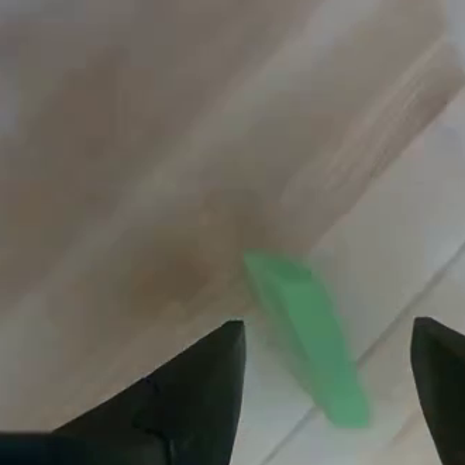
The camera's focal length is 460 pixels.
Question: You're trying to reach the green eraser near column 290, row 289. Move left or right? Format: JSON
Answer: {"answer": "left"}

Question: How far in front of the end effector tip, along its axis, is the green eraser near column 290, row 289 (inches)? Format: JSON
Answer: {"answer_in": 0.8}

